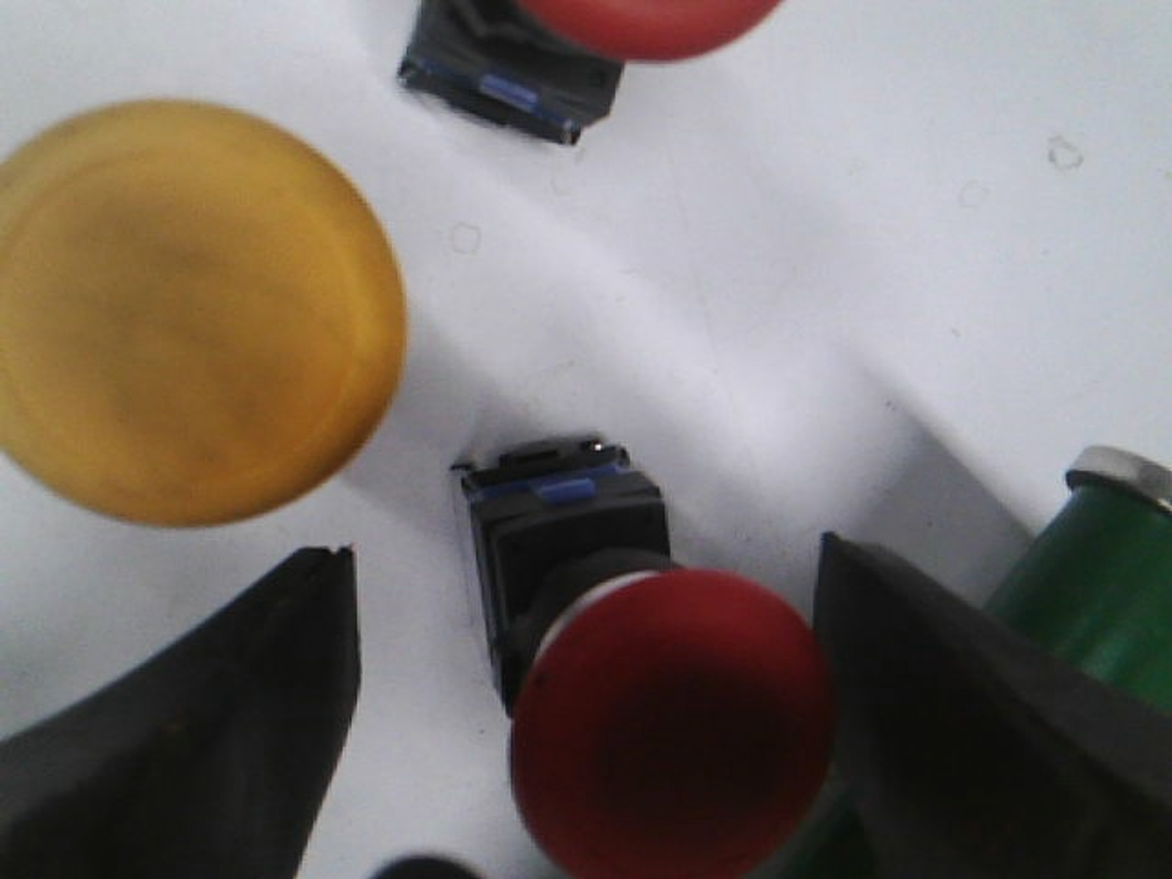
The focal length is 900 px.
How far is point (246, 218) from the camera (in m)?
0.079
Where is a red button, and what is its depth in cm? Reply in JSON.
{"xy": [656, 35], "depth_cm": 8.8}
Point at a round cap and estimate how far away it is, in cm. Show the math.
Pixel: (672, 715)
Edge pixels: (515, 724), (832, 724)
Size in the image = 832 - 515 = 317 px
True size ≈ 3.7 cm
Depth = focal length · true size / size in the image = 900 · 3.7 / 317 = 10.5 cm
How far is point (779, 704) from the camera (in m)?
0.103
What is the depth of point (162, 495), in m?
0.081
